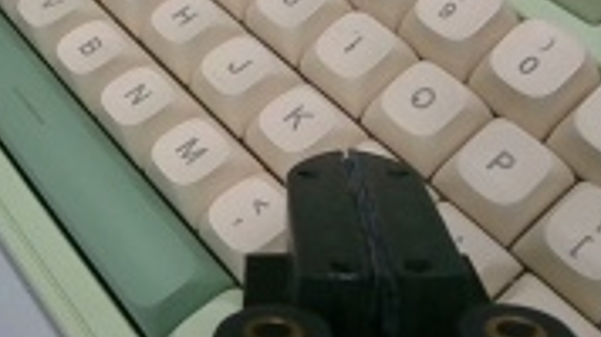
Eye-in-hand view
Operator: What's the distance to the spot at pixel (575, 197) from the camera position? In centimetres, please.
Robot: ~12.2 cm
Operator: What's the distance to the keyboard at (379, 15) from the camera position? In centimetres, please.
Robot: ~15.1 cm
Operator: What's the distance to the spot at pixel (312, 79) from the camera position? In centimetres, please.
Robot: ~14.9 cm
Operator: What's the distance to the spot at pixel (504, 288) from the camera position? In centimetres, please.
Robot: ~12.0 cm
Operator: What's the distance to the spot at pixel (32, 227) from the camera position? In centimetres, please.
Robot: ~14.4 cm
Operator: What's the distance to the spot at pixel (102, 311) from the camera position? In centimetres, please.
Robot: ~13.2 cm
